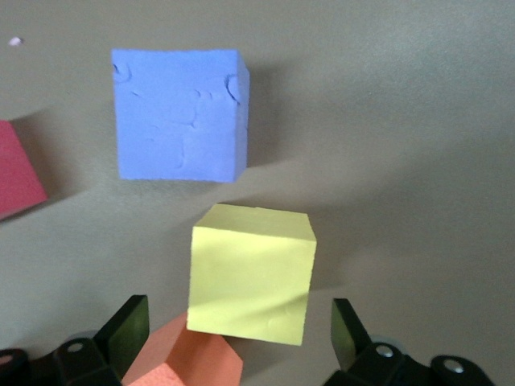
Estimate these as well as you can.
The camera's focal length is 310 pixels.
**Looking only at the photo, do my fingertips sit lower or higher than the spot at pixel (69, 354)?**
higher

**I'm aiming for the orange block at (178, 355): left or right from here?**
left

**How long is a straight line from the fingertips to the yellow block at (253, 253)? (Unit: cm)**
3.4 centimeters

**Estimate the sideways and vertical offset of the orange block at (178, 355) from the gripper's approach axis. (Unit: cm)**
left: 3.9 centimeters; down: 3.5 centimeters

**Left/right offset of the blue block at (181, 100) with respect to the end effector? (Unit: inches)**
left: 1.1 inches

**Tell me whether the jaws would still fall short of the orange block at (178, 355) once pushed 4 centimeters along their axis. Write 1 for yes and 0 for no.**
0

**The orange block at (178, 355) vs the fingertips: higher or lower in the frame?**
lower

